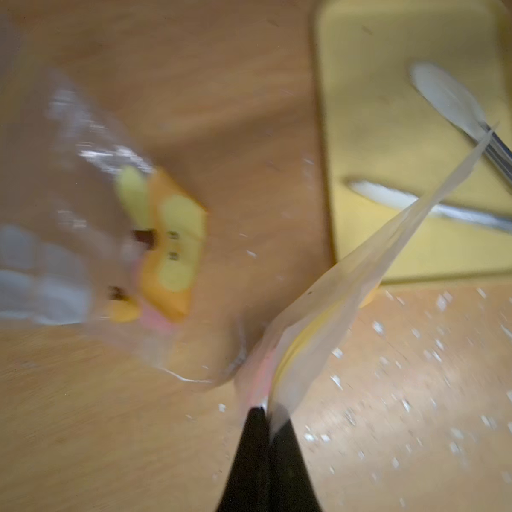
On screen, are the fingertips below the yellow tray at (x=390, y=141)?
yes
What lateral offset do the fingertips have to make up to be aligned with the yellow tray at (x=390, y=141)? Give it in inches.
5.7 inches to the right
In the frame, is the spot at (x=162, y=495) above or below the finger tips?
below
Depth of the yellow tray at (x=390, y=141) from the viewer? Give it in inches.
12.6 inches
